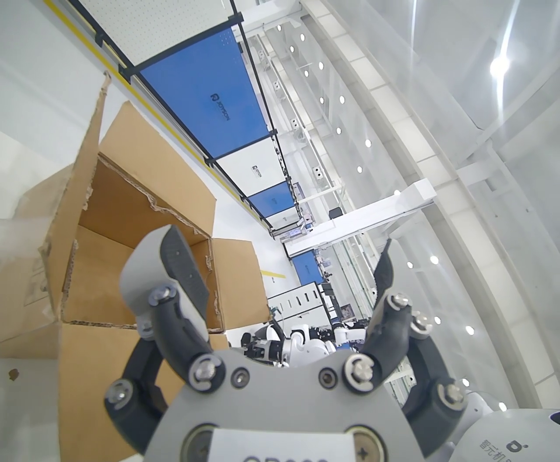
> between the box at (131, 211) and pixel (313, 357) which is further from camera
pixel (313, 357)
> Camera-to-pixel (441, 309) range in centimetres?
828 cm
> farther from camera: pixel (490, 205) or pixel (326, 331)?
pixel (490, 205)
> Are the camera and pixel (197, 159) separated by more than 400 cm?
no
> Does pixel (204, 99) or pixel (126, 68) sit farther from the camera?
pixel (204, 99)
